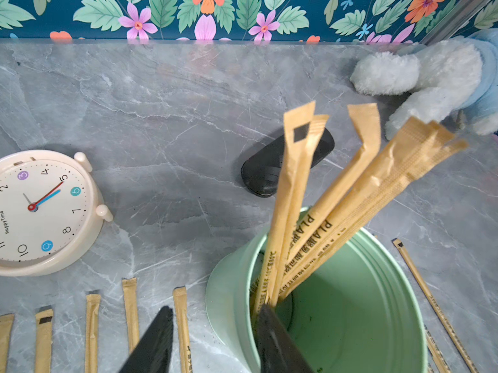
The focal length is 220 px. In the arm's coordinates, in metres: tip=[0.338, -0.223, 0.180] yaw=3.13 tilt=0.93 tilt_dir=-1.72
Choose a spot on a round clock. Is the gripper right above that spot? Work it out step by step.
Round clock: at (28, 209)
Spot straight below the gripper: (192, 308)
Offset right in the picture ~ -0.176 m
Offset up in the picture ~ 0.087 m
Picture right, in the arm's axes = (cos(yaw), sin(yaw)) = (cos(3.13), sin(3.13)) = (-1.000, 0.012)
Picture up, in the arm's axes = (-sin(yaw), cos(yaw)) = (-0.012, -1.000)
Move = offset right * picture right + offset up * picture up = -0.176 * (-1.000, 0.012) + 0.087 * (-0.012, -1.000) = (0.175, -0.089) m
New position = tip + move = (0.338, -0.223) + (0.175, -0.089) = (0.513, -0.312) m
Length of the move = sqrt(0.175**2 + (-0.089)**2) = 0.196 m
Lined up (within 0.02 m)? 0.196 >= 0.02, so no
